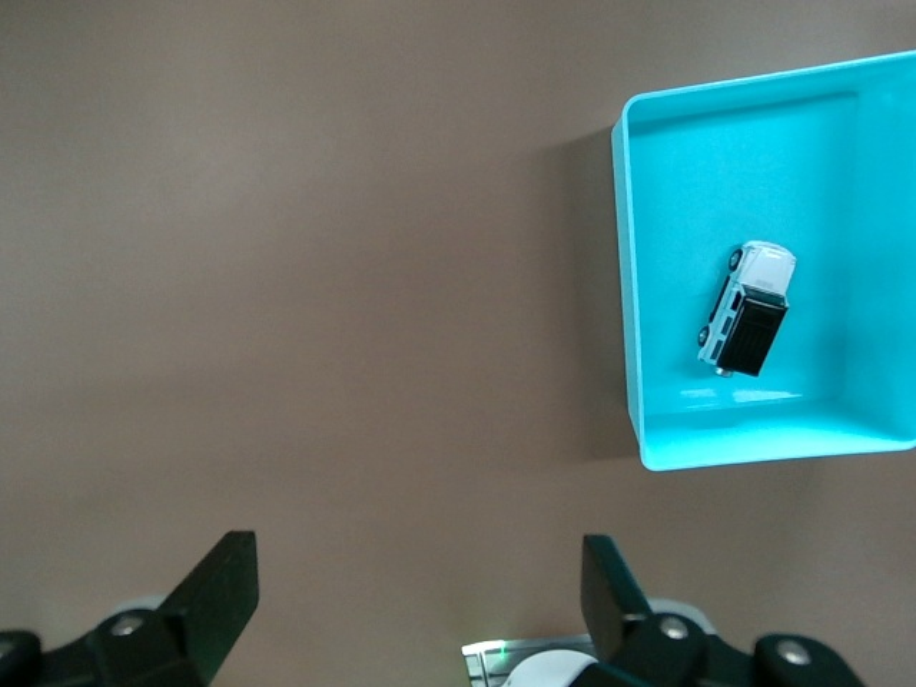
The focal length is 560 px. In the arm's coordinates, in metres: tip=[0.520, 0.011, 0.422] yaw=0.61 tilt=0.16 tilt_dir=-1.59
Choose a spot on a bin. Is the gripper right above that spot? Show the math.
Bin: at (626, 286)
Where the gripper would land: (485, 303)
Error right in the picture: about 0.132 m
Error up in the picture: about 0.023 m
Picture right, in the arm's axes = (cos(yaw), sin(yaw)) = (cos(0.61), sin(0.61)) = (0.820, 0.573)
Picture up, in the arm's axes = (-sin(yaw), cos(yaw)) = (-0.573, 0.820)
Move = error right * picture right + error up * picture up = 0.132 * (0.820, 0.573) + 0.023 * (-0.573, 0.820) = (0.095, 0.094) m
New position = tip + move = (0.520, 0.011) + (0.095, 0.094) = (0.615, 0.105) m
Length of the move = sqrt(0.095^2 + 0.094^2) = 0.134 m
Lined up (within 0.02 m)? 0.134 >= 0.02, so no
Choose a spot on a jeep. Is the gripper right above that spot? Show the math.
Jeep: at (747, 308)
Where the gripper would land: (485, 303)
Error right in the picture: about 0.242 m
Error up in the picture: about 0.004 m
Picture right, in the arm's axes = (cos(yaw), sin(yaw)) = (cos(0.61), sin(0.61)) = (0.820, 0.573)
Picture up, in the arm's axes = (-sin(yaw), cos(yaw)) = (-0.573, 0.820)
Move = error right * picture right + error up * picture up = 0.242 * (0.820, 0.573) + 0.004 * (-0.573, 0.820) = (0.196, 0.142) m
New position = tip + move = (0.520, 0.011) + (0.196, 0.142) = (0.716, 0.153) m
Length of the move = sqrt(0.196^2 + 0.142^2) = 0.242 m
Lined up (within 0.02 m)? 0.242 >= 0.02, so no
